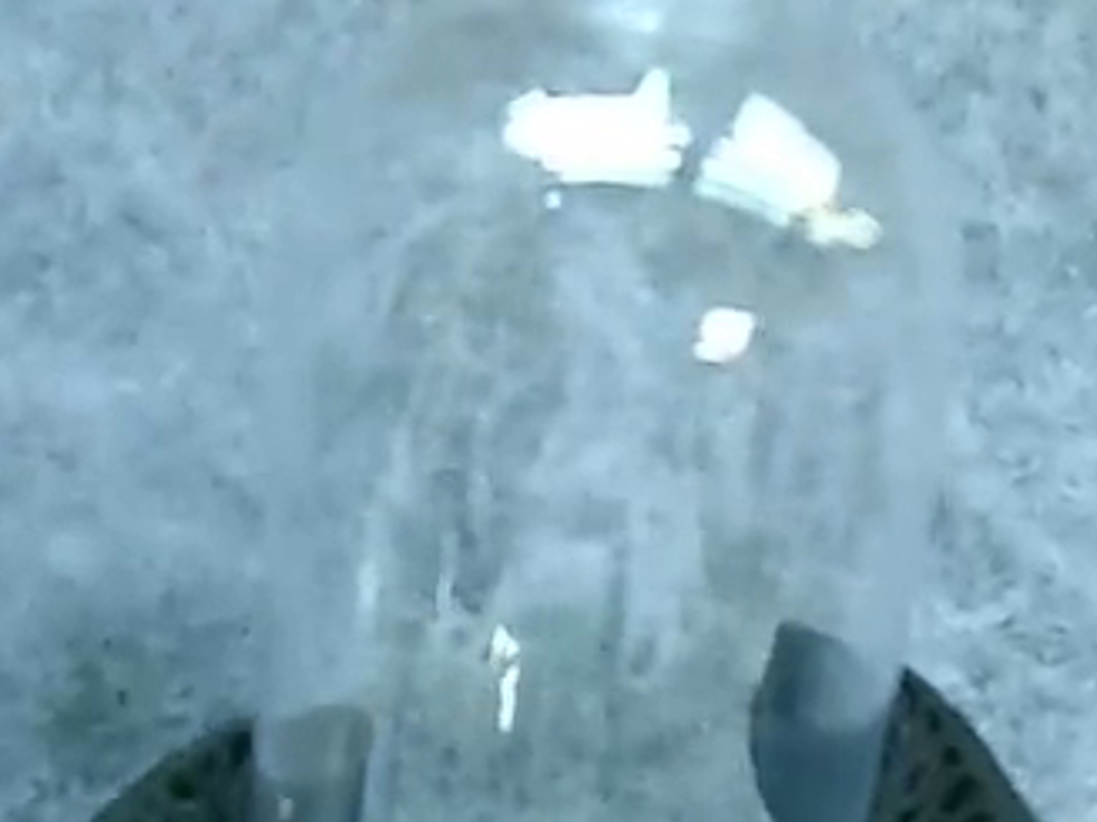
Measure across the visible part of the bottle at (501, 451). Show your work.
Physical size: about 6.2 cm
Edge pixels: (270, 428), (928, 495)
Size in the image = sqrt((928 - 270)^2 + (495 - 428)^2) = 661 px
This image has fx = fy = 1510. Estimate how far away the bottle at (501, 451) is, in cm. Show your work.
Depth = focal length * physical size / size in the image = 1510 * 6.2 / 661 = 14.2 cm
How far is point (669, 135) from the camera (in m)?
0.147
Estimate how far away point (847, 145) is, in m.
0.152
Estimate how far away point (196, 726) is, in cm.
13.2
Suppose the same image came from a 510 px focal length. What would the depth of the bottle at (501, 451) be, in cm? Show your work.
Depth = focal length * physical size / size in the image = 510 * 6.2 / 661 = 4.8 cm
